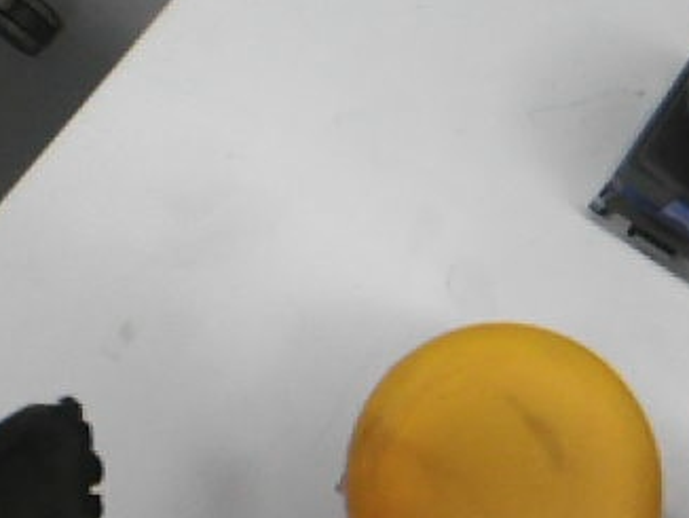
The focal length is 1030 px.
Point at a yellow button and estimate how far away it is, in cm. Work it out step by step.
Pixel: (504, 470)
Opposite edges: (345, 487), (660, 487)
Size in pixels = 660 − 345 = 315 px
Real size ≈ 3.8 cm
Distance = focal length × real size ÷ size in pixels = 1030 × 3.8 ÷ 315 = 12.4 cm
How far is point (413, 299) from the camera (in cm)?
20.1
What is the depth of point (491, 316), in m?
0.201
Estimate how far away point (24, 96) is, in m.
0.946
